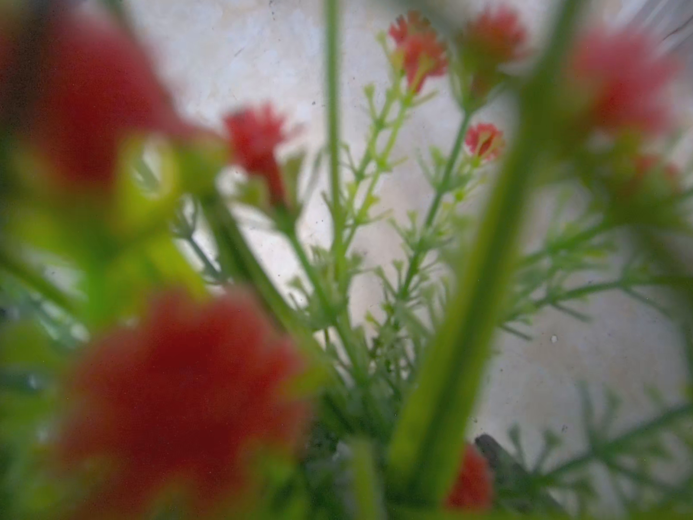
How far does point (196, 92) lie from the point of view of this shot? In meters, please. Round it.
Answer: 0.24 meters
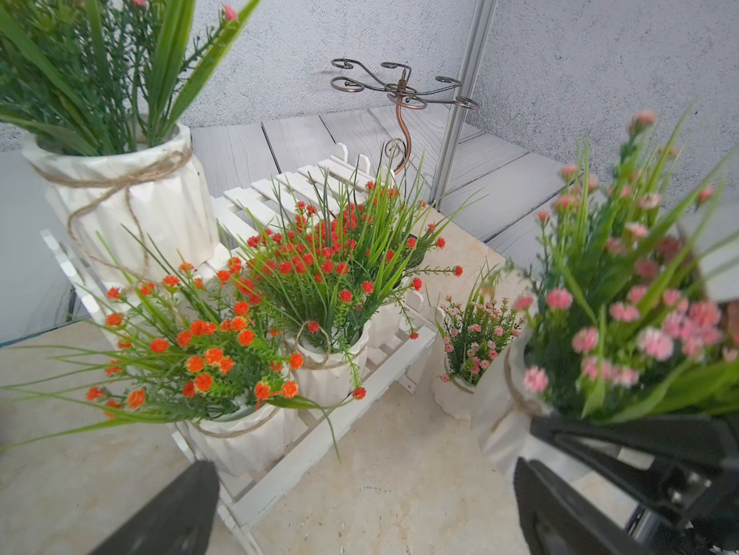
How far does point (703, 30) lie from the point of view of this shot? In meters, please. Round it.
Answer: 0.50 meters
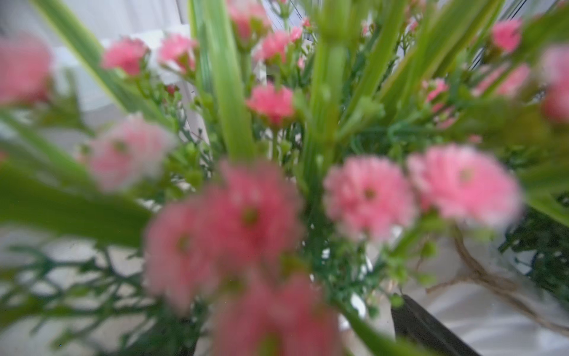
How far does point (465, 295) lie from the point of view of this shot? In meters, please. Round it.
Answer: 0.16 meters
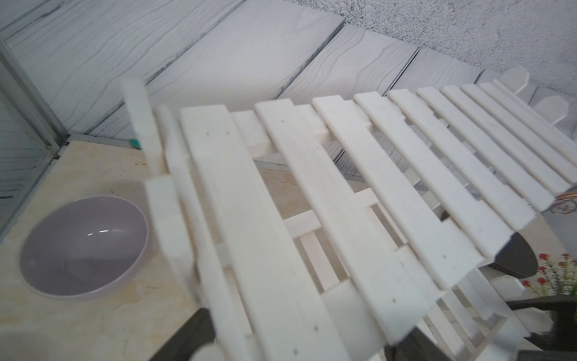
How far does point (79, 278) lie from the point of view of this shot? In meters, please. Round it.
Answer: 0.26 meters
